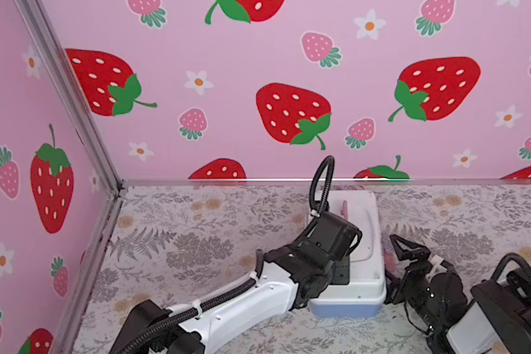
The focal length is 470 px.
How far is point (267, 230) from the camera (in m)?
1.146
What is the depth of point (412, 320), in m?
0.989
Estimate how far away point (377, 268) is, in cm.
92.3
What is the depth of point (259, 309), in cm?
58.9
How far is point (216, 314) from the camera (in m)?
0.531
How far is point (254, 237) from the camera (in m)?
1.135
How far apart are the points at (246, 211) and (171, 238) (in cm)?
19.0
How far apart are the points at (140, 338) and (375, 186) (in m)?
0.891
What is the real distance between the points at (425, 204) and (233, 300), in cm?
76.2
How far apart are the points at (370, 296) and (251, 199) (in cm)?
45.1
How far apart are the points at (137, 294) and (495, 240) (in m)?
0.833
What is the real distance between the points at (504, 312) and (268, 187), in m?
0.754
